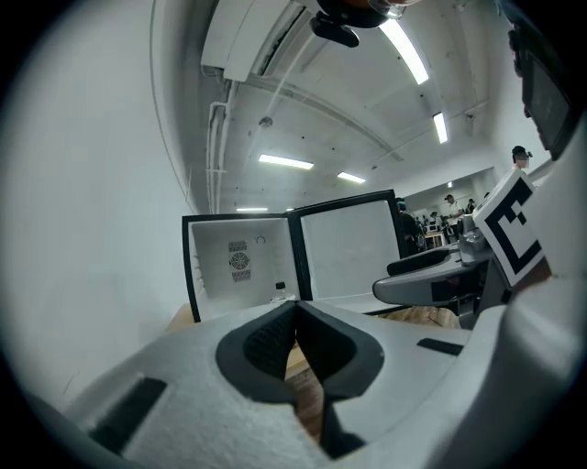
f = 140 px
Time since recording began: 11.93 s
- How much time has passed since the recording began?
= 11.93 s have passed since the recording began.
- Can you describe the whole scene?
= A gripper with dark fingers points toward a small white fridge with dark edges, which stands open near a white wall. The room has a white ceiling with pipes and bright strip lights. A black and white square marker is on the right, and people can be seen in the background.
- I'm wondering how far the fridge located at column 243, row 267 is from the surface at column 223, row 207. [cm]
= 482
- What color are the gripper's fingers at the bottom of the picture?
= Black or dark grey.
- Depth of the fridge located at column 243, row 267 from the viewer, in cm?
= 63
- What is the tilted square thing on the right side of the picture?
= It is a white marker with a black pattern printed on it.
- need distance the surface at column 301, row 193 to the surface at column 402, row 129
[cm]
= 411
